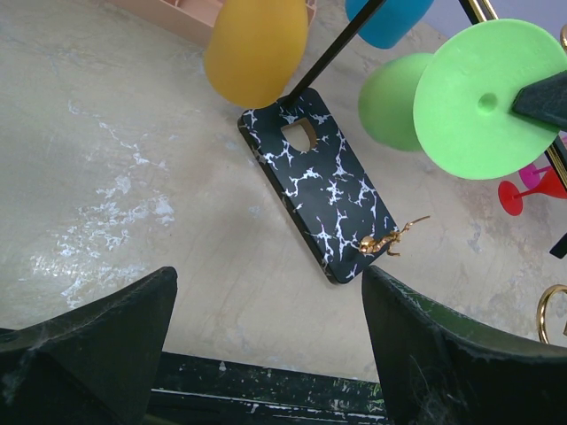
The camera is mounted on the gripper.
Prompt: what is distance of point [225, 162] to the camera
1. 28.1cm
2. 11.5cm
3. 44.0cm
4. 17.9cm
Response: 3.

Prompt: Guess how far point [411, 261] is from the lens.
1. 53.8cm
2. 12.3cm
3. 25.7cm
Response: 1.

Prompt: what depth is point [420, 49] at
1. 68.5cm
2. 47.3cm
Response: 1.

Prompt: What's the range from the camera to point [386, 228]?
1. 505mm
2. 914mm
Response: 1.

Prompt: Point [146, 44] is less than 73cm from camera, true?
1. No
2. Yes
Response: 2.

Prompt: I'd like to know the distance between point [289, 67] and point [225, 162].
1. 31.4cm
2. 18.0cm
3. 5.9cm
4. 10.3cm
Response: 2.

